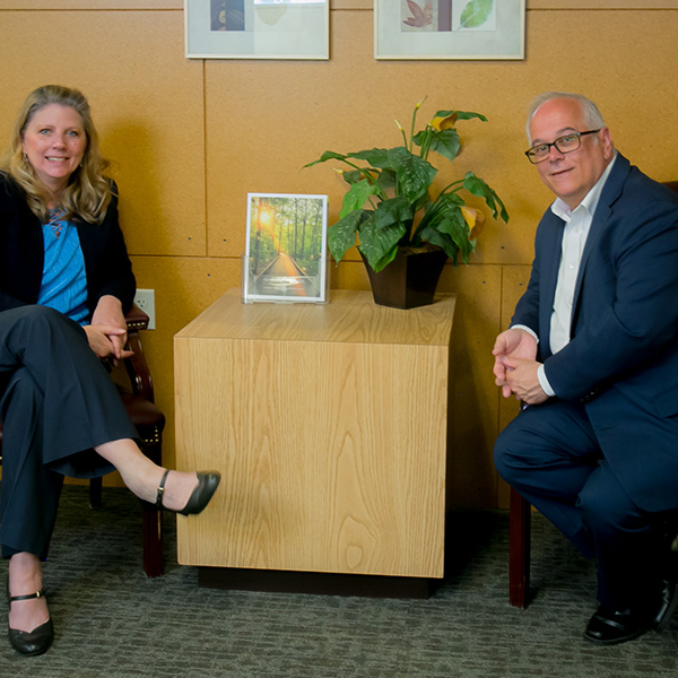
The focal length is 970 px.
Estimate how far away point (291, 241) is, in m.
2.789
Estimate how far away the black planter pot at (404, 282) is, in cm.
269.5
